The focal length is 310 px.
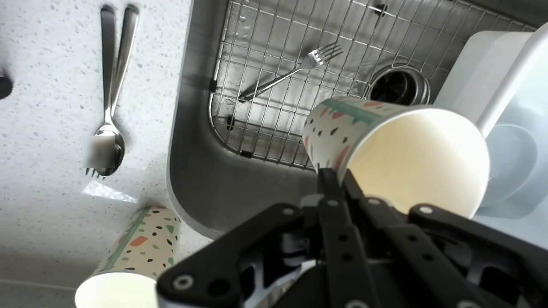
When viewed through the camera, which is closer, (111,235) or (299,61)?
(111,235)

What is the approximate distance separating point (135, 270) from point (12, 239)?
221mm

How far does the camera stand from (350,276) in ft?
0.259

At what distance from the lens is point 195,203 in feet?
1.424

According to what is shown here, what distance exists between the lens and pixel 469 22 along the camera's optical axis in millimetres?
522

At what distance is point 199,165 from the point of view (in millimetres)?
501

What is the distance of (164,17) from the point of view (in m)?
0.279

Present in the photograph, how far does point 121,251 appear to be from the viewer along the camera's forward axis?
30.4 centimetres

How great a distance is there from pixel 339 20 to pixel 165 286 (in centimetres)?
51.3

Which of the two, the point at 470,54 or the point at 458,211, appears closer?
the point at 458,211

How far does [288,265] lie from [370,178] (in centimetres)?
12.2

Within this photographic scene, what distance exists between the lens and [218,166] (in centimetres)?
55.3

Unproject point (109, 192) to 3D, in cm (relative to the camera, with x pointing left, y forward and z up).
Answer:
(19.4, 36.5, -4.4)

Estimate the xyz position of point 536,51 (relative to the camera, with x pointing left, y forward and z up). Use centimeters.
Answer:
(-30.0, 36.3, 12.0)

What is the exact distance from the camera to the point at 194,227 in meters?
0.406

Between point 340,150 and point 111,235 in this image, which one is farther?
point 111,235

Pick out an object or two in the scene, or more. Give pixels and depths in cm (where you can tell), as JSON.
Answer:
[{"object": "cup", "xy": [397, 150], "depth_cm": 21.3}, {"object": "sink", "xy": [190, 128]}, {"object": "fork", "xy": [309, 62], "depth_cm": 51.9}]

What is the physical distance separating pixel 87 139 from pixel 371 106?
0.961 feet
